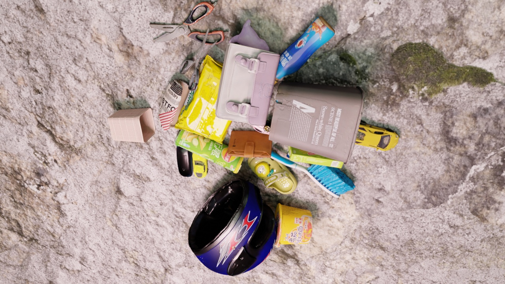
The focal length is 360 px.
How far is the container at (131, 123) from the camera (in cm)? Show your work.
Edge pixels: (108, 125), (154, 125)
Real span across the line of sight ~ 14.3 cm
Span in pixels = 154 - 108 = 46 px
Depth = focal length * real span / span in pixels = 360 * 14.3 / 46 = 111.9 cm
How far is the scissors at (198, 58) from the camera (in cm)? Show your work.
Edge pixels: (208, 29), (190, 90)
Real span across the line of sight ~ 17.7 cm
Span in pixels = sqrt((208 - 190)**2 + (90 - 29)**2) = 64 px
Depth = focal length * real span / span in pixels = 360 * 17.7 / 64 = 99.6 cm
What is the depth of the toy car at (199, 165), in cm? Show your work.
Edge pixels: (198, 154), (199, 178)
Real span across the line of sight ~ 7.8 cm
Span in pixels = sqrt((199 - 198)**2 + (178 - 154)**2) = 24 px
Depth = focal length * real span / span in pixels = 360 * 7.8 / 24 = 117.0 cm
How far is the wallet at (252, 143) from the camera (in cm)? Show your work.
Edge pixels: (228, 144), (272, 145)
Real span across the line of sight ~ 13.2 cm
Span in pixels = sqrt((272 - 228)**2 + (145 - 144)**2) = 44 px
Depth = focal length * real span / span in pixels = 360 * 13.2 / 44 = 108.0 cm
